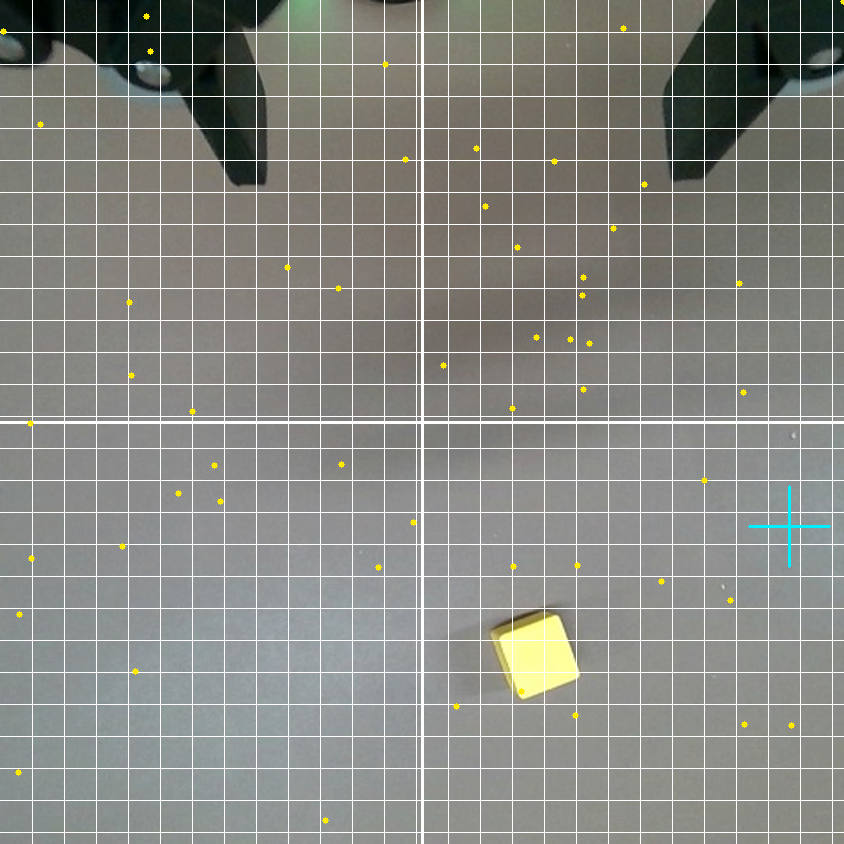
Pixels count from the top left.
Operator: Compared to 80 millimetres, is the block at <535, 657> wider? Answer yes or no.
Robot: No
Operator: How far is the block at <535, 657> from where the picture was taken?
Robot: Roughly 516 millimetres
